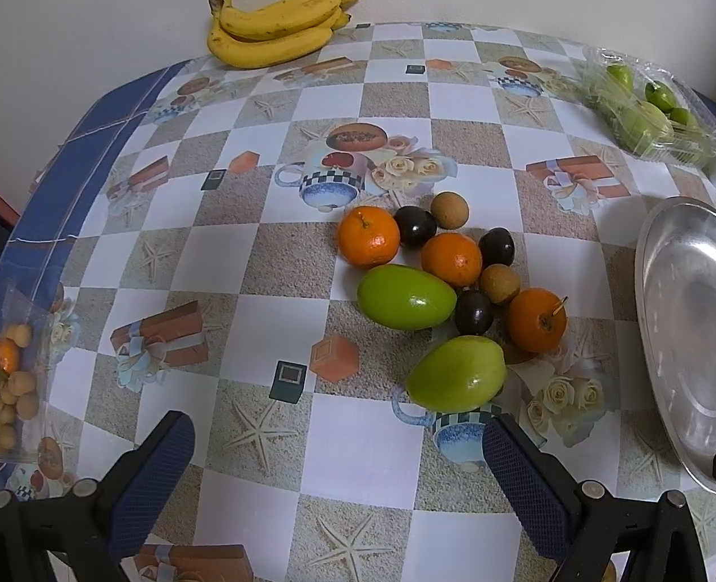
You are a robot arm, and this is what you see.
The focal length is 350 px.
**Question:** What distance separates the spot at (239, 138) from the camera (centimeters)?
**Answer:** That's 30.9 cm.

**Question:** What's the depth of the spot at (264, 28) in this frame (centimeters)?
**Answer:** I'd estimate 33.3 cm.

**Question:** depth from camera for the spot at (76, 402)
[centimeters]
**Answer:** 21.5 cm, roughly.

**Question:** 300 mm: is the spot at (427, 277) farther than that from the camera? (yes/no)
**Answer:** no

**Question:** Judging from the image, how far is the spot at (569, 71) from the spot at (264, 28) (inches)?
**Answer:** That's roughly 14.9 in.

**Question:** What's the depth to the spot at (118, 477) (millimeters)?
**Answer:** I'd say 61 mm.

